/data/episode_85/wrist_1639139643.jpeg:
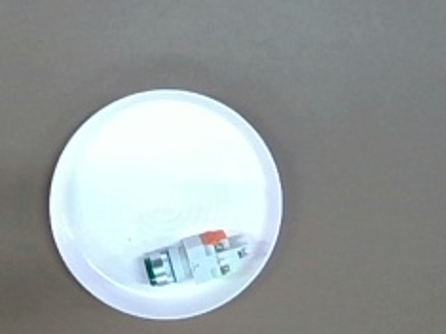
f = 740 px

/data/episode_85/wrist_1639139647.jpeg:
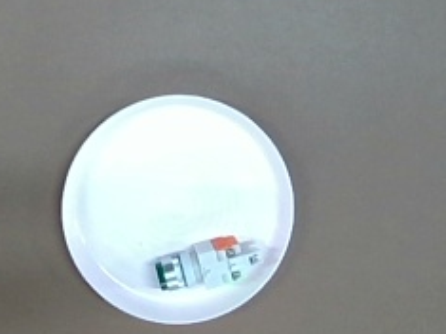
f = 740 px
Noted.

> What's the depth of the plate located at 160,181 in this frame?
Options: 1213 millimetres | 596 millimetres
596 millimetres
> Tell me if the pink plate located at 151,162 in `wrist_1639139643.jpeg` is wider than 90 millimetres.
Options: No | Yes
Yes
